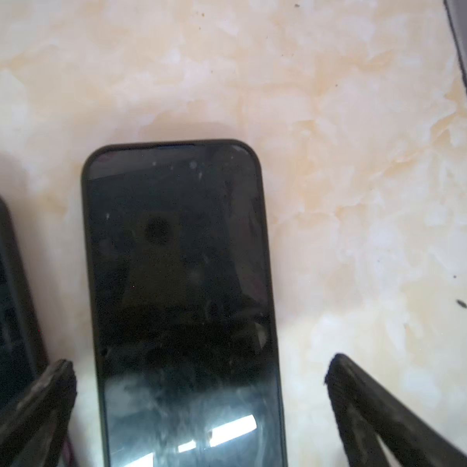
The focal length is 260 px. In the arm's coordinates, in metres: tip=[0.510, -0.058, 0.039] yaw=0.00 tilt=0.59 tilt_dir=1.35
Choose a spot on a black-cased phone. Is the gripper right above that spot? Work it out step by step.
Black-cased phone: at (186, 347)
Where the gripper would land: (191, 357)
Offset right in the picture: about -0.003 m
Offset up in the picture: about 0.004 m
Picture right, in the arm's axes = (cos(yaw), sin(yaw)) = (cos(0.00), sin(0.00)) = (1.000, 0.000)
Picture up, in the arm's axes = (-sin(yaw), cos(yaw)) = (0.000, 1.000)
Move = offset right * picture right + offset up * picture up = -0.003 * (1.000, 0.000) + 0.004 * (0.000, 1.000) = (-0.003, 0.004) m
Goal = tip + move = (0.510, -0.058) + (-0.003, 0.004) = (0.507, -0.054) m
Distance to move = sqrt((-0.003)^2 + 0.004^2) = 0.005 m
Lined up (within 0.02 m)? 0.005 < 0.02, so yes
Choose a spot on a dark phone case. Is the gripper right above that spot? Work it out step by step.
Dark phone case: at (144, 146)
Where the gripper would land: (191, 357)
Offset right in the picture: about -0.020 m
Offset up in the picture: about 0.080 m
Picture right, in the arm's axes = (cos(yaw), sin(yaw)) = (cos(0.00), sin(0.00)) = (1.000, 0.000)
Picture up, in the arm's axes = (-sin(yaw), cos(yaw)) = (0.000, 1.000)
Move = offset right * picture right + offset up * picture up = -0.020 * (1.000, 0.000) + 0.080 * (0.000, 1.000) = (-0.020, 0.080) m
Goal = tip + move = (0.510, -0.058) + (-0.020, 0.080) = (0.490, 0.022) m
Distance to move = sqrt((-0.020)^2 + 0.080^2) = 0.082 m
Lined up (within 0.02 m)? 0.082 >= 0.02, so no
